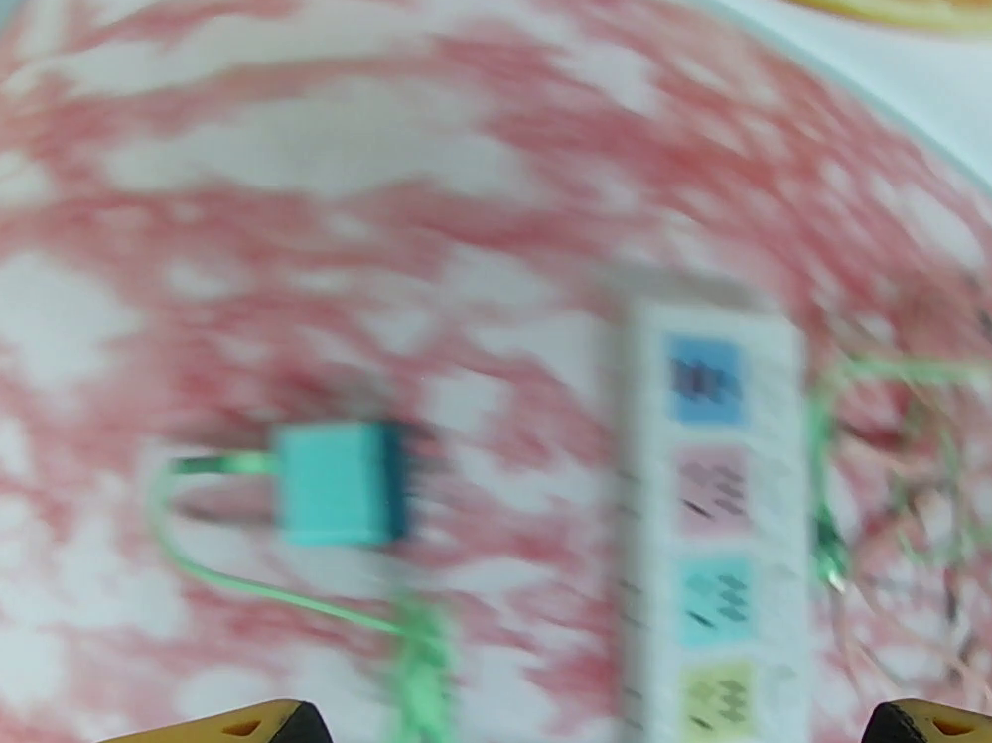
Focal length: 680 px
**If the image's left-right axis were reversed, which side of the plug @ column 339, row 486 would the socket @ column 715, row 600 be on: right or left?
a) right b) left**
b

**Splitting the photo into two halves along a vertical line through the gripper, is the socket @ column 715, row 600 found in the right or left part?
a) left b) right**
b

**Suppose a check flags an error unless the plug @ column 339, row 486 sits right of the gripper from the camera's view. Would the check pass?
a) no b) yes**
a

